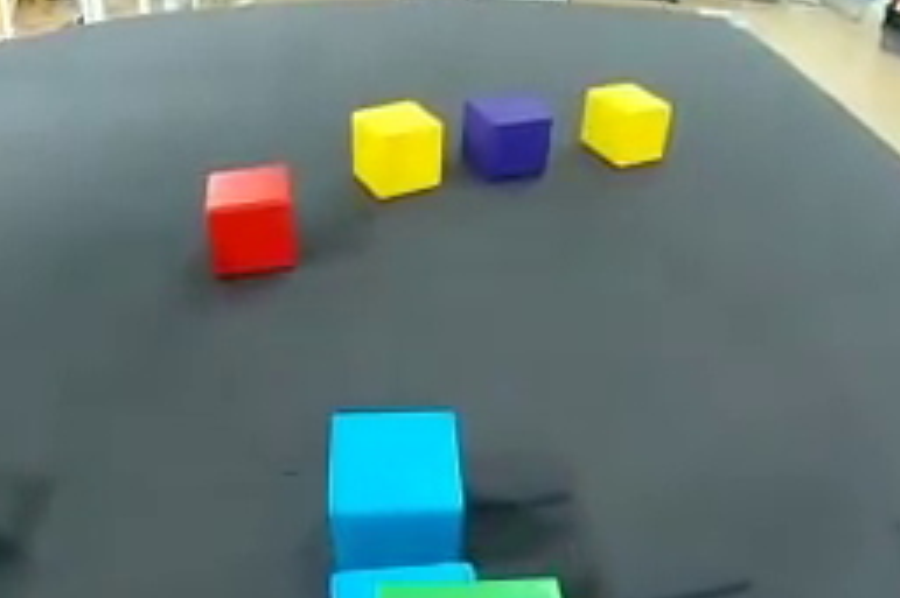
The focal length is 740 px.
Q: The purple cube @ (506, 127): which way does the red cube @ (250, 197) have to move to get there, right or left?
A: right
Q: Would the yellow cube @ (397, 134) be too wide for fingers opened to 0.02 meters? Answer yes or no.
A: yes
Q: Taking the red cube @ (250, 197) as reference, does the yellow cube @ (397, 134) lie to the right or left of it in the picture?
A: right
